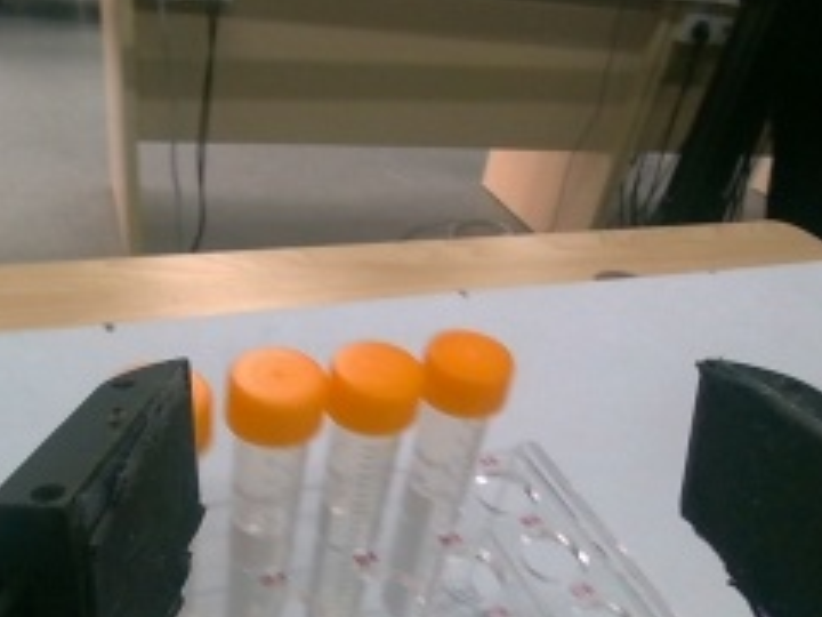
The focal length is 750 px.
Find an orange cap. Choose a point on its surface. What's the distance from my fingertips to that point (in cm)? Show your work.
Where the fingertips would meet: at (431, 410), depth ≈ 11.2 cm
Orange cap: at (279, 378), depth ≈ 15.2 cm
Ahead = object depth − fingertip depth = 15.2 − 11.2 = 4.0 cm
Right of the fingertips ≈ -2.7 cm
Down from the fingertips ≈ -0.6 cm
Straight-line distance = √(ahead² + right² + down²) = √(4.0² + (-2.7)² + (-0.6)²) = 4.9 cm
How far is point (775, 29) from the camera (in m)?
1.308
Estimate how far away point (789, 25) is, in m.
1.311
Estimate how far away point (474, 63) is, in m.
1.545
